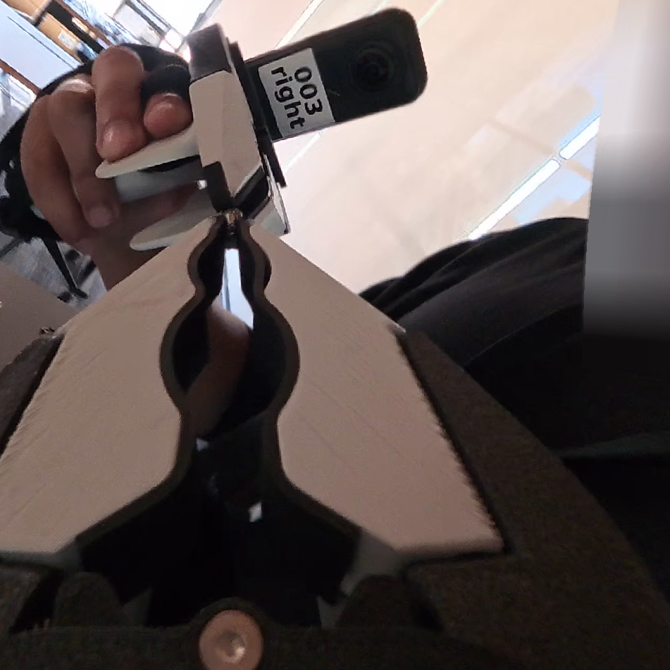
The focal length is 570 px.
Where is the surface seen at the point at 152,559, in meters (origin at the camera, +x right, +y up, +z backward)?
(-0.023, -0.028, -0.071)

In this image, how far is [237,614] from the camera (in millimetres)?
59

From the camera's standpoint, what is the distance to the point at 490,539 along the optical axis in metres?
0.07

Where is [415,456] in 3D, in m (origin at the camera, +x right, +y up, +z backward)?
(0.009, -0.015, -0.079)

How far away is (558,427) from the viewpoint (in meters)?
0.29

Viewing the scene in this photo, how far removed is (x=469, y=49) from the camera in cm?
337.1

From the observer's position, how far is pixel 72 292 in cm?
246.3

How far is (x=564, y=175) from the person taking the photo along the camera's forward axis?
2.40 meters

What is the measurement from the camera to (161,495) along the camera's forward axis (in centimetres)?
6.9

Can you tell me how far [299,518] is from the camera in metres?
0.07

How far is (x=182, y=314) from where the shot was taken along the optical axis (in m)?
0.10
